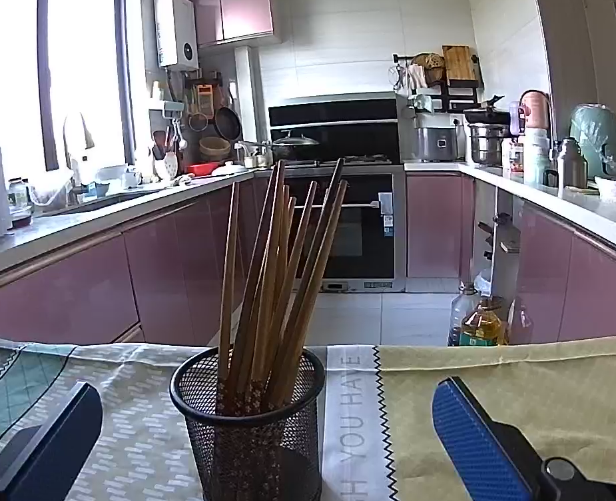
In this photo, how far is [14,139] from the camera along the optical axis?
137.9 cm

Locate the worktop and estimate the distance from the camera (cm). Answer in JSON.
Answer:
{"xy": [563, 409], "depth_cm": 28.7}

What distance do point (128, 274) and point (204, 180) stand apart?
0.819m

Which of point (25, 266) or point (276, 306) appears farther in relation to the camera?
point (25, 266)

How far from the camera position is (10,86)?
4.306 feet

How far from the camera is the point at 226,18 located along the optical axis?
2.466 meters

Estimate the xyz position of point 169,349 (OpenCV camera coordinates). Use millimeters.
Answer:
(-149, 107, 415)

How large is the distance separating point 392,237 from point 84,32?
84.43 inches

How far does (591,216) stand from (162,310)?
134.6cm

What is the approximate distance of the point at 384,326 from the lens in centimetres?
208.0

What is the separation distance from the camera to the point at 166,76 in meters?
2.371

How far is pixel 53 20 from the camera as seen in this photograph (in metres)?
1.525

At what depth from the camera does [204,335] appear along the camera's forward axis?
1.753 metres

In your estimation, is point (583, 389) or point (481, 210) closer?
point (583, 389)

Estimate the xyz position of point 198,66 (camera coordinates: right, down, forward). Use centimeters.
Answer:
(-72.6, -128.0, 254.6)

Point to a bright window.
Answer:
(22, 44)

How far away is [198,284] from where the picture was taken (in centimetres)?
170.3

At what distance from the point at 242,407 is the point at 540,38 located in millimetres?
1897

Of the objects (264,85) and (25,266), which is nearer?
(25,266)

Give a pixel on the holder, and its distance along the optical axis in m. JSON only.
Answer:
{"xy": [250, 444], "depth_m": 0.190}
